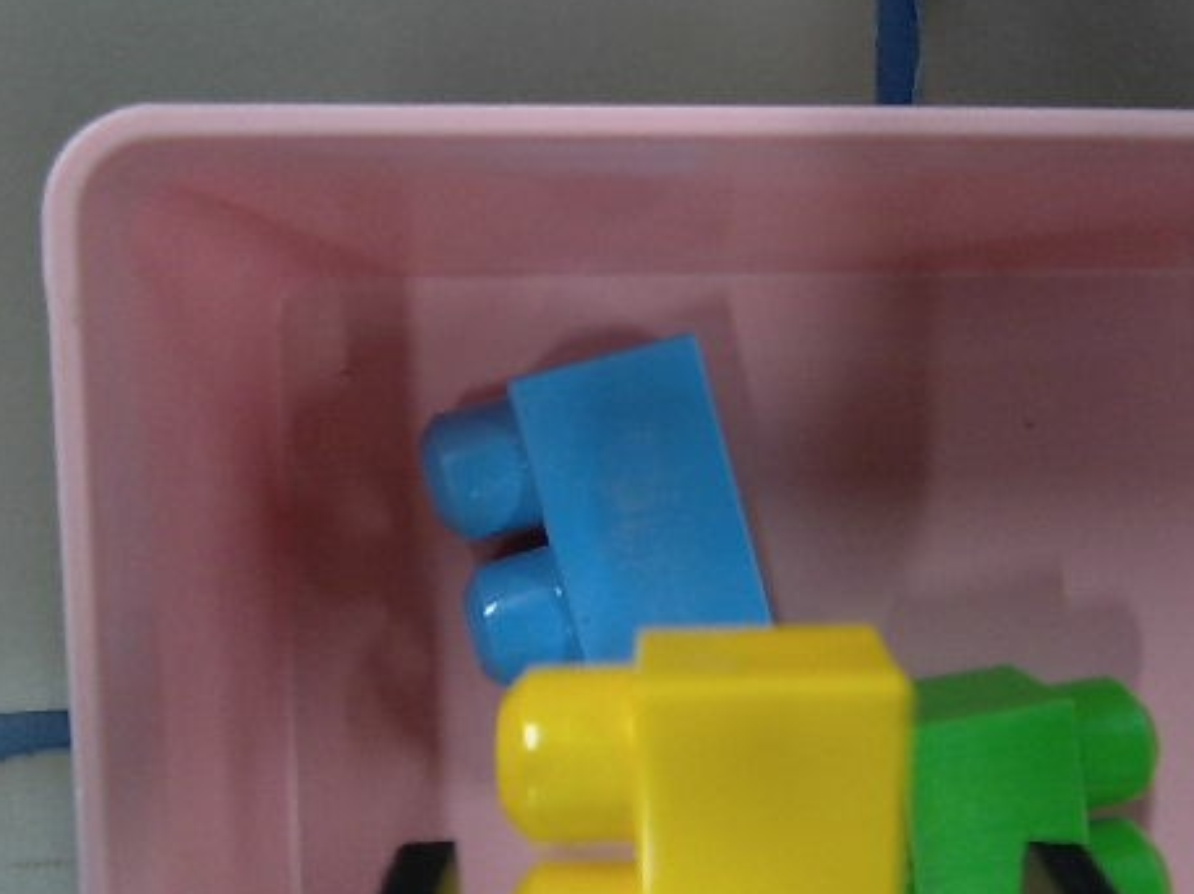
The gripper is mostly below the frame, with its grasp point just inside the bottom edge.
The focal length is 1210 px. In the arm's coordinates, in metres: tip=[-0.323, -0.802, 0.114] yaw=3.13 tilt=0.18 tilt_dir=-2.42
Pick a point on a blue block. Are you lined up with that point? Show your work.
Blue block: pixel (604, 456)
Going straight down, the gripper lands at: (745, 870)
Error right in the picture ≈ -0.013 m
Error up in the picture ≈ 0.058 m
Picture right, in the arm's axes = (cos(yaw), sin(yaw)) = (cos(3.13), sin(3.13)) = (-1.000, 0.012)
Picture up, in the arm's axes = (-sin(yaw), cos(yaw)) = (-0.012, -1.000)
Move = error right · picture right + error up · picture up = -0.013 · (-1.000, 0.012) + 0.058 · (-0.012, -1.000) = (0.012, -0.058) m
Target = tip + move = (-0.323, -0.802) + (0.012, -0.058) = (-0.311, -0.860) m
Length of the move = √(0.012² + (-0.058)²) = 0.059 m
Lined up (within 0.02 m)? 0.059 ≥ 0.02, so no
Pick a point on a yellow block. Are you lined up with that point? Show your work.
Yellow block: pixel (743, 756)
Going straight down, the gripper lands at: (745, 870)
Error right in the picture ≈ 0.000 m
Error up in the picture ≈ 0.016 m
Picture right, in the arm's axes = (cos(yaw), sin(yaw)) = (cos(3.13), sin(3.13)) = (-1.000, 0.012)
Picture up, in the arm's axes = (-sin(yaw), cos(yaw)) = (-0.012, -1.000)
Move = error right · picture right + error up · picture up = 0.000 · (-1.000, 0.012) + 0.016 · (-0.012, -1.000) = (0.000, -0.016) m
Target = tip + move = (-0.323, -0.802) + (0.000, -0.016) = (-0.323, -0.818) m
Length of the move = √(0.000² + (-0.016)²) = 0.016 m
Lined up (within 0.02 m)? 0.016 < 0.02, so yes
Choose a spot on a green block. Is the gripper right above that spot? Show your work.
Green block: pixel (1015, 759)
Going straight down, the gripper lands at: (745, 870)
Error right in the picture ≈ 0.069 m
Error up in the picture ≈ -0.005 m (measured parallel to the ground, though from here the point appears above the landing spot)
Picture right, in the arm's axes = (cos(yaw), sin(yaw)) = (cos(3.13), sin(3.13)) = (-1.000, 0.012)
Picture up, in the arm's axes = (-sin(yaw), cos(yaw)) = (-0.012, -1.000)
Move = error right · picture right + error up · picture up = 0.069 · (-1.000, 0.012) + (-0.005) · (-0.012, -1.000) = (-0.069, 0.006) m
Target = tip + move = (-0.323, -0.802) + (-0.069, 0.006) = (-0.392, -0.796) m
Length of the move = √((-0.069)² + 0.006²) = 0.069 m
Lined up (within 0.02 m)? 0.069 ≥ 0.02, so no
